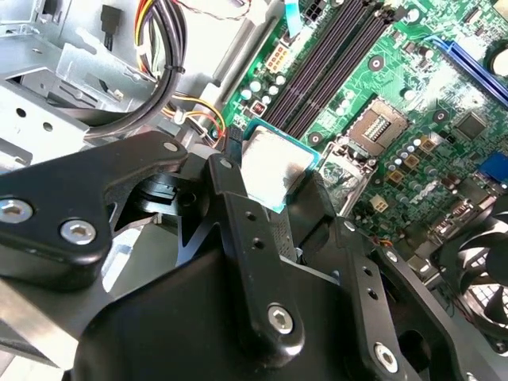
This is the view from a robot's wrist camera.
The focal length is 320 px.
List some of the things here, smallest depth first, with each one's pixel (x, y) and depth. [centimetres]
- black cable bundle: [169, 17]; 19.6 cm
- black RAM slot: [348, 16]; 22.2 cm
- black RAM slot: [370, 32]; 22.5 cm
- blue expansion slot: [452, 50]; 22.9 cm
- black cable connector: [110, 17]; 23.5 cm
- black cooling fan: [474, 264]; 24.8 cm
- green computer motherboard: [427, 127]; 26.7 cm

